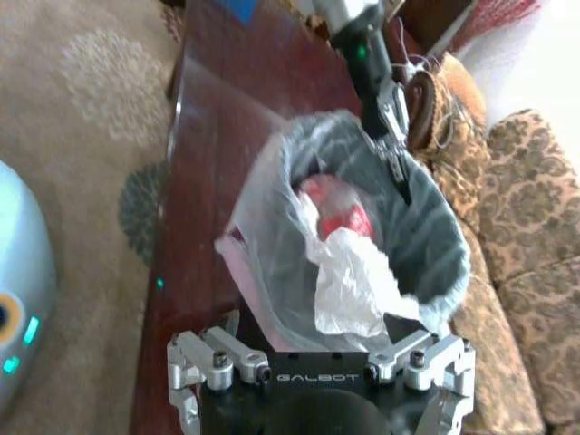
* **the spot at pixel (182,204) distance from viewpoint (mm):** 578
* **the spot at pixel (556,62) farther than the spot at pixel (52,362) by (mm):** 1214
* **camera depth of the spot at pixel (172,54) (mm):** 1458
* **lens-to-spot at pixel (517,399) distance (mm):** 1275
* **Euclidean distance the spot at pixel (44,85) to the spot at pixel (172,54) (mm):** 574
